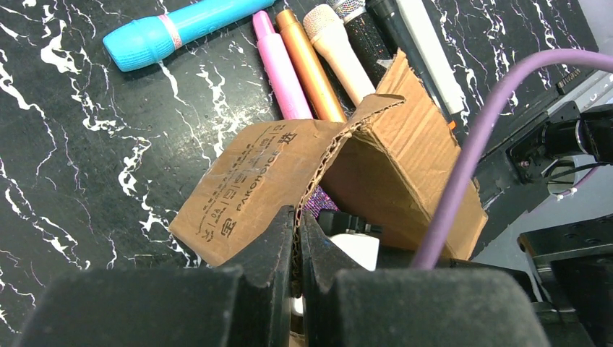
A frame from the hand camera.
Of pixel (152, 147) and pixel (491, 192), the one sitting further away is pixel (491, 192).
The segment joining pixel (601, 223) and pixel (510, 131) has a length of 40.0cm.
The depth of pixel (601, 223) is 19.0cm.
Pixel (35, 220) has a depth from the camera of 31.5cm.
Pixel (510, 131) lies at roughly 53.3cm from the camera.
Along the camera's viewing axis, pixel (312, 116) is 40.3cm out.
